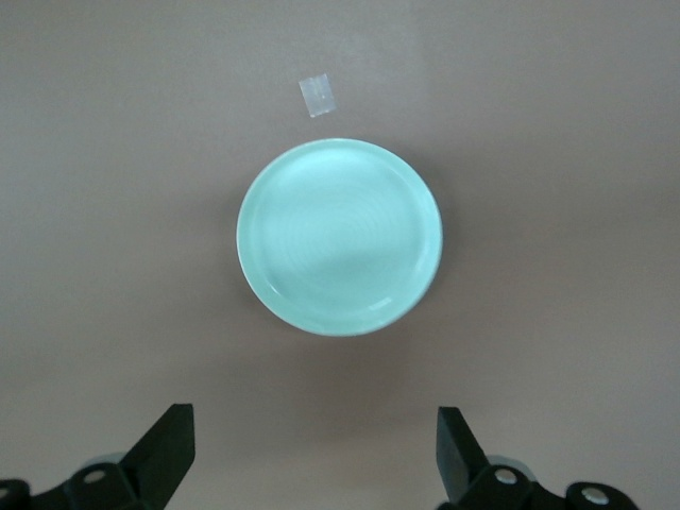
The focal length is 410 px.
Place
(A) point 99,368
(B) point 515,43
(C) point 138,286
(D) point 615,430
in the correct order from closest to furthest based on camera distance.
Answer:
1. (B) point 515,43
2. (C) point 138,286
3. (A) point 99,368
4. (D) point 615,430

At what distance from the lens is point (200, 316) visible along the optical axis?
1.331 feet

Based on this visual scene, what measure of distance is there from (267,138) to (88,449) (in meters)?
0.396

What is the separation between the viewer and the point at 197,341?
41.4 cm

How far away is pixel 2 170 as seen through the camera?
14.11 inches

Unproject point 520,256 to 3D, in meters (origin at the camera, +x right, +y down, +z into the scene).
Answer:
(0.169, -0.003, 0.392)

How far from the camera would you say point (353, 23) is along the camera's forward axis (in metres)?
0.326

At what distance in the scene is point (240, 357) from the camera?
420 mm

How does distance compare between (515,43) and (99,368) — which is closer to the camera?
(515,43)

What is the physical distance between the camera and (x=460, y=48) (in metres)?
0.334

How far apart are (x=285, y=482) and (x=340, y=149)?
0.375 metres

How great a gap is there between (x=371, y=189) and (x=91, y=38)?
0.840 feet

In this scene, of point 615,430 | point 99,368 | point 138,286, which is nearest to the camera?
point 138,286

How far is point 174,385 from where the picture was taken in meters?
0.430

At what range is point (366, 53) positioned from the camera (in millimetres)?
334

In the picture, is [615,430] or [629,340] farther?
[615,430]

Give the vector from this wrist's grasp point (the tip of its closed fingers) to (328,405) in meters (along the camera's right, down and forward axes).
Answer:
(-0.005, 0.093, 0.274)

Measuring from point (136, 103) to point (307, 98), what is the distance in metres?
0.144

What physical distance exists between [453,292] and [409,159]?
0.135 m

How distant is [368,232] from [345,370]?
0.148 meters

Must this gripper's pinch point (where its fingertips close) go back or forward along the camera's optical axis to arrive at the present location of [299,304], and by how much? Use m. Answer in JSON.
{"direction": "forward", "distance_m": 0.235}

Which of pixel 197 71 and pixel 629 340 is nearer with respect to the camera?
pixel 197 71

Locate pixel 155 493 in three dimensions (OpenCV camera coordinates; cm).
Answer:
(-5.5, 6.8, 11.9)

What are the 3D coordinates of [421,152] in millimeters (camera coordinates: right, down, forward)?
(68, -94, 361)

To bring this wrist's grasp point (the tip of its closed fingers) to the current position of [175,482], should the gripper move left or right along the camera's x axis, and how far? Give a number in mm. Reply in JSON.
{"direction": "left", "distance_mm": 45}

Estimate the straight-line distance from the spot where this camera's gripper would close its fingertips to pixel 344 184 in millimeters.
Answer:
240

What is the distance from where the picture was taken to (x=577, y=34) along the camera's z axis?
33.2cm
